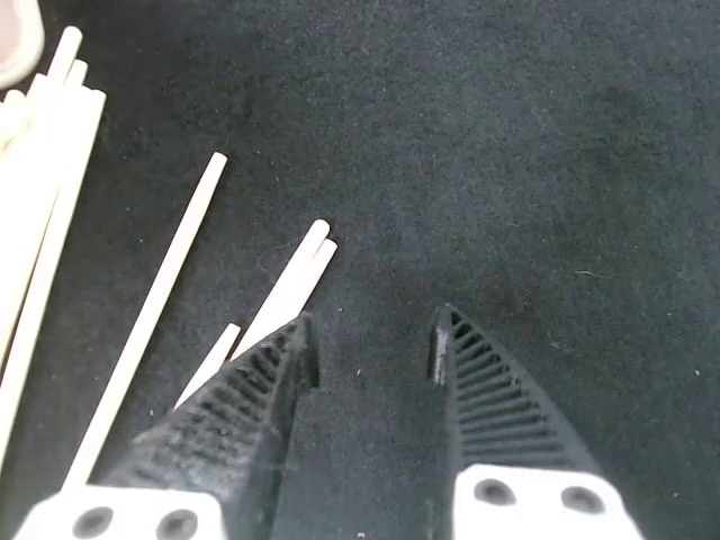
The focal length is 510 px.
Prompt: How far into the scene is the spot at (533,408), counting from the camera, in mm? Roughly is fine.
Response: 96 mm

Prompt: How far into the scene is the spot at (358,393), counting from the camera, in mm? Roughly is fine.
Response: 159 mm

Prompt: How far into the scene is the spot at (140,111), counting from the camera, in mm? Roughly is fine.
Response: 177 mm

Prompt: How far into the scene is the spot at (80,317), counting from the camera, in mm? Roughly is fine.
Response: 165 mm

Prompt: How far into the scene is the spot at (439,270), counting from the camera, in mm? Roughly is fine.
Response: 165 mm

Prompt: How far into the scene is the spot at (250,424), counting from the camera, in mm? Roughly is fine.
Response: 92 mm

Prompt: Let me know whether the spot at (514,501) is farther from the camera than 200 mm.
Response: no

